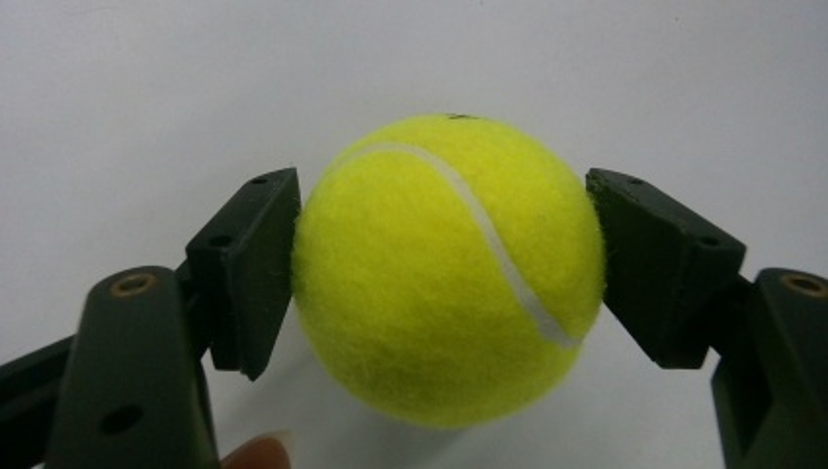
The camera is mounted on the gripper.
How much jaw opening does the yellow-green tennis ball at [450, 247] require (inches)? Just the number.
2.7
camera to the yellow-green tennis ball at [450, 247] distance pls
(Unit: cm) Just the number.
7.7
